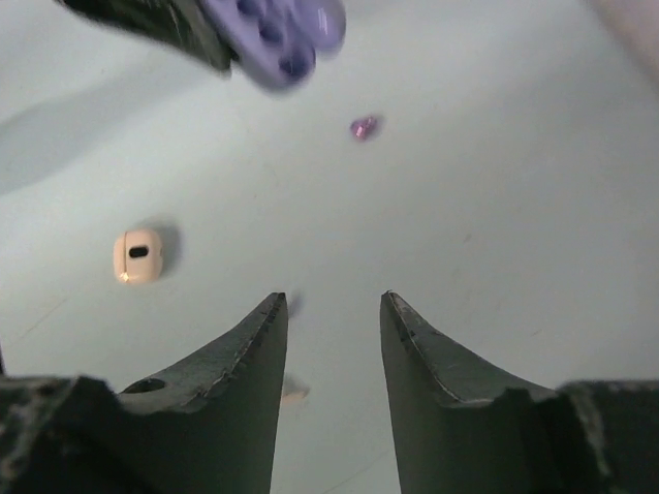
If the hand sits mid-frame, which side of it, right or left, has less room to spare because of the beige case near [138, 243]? Left.
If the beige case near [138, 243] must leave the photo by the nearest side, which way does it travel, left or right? Left.
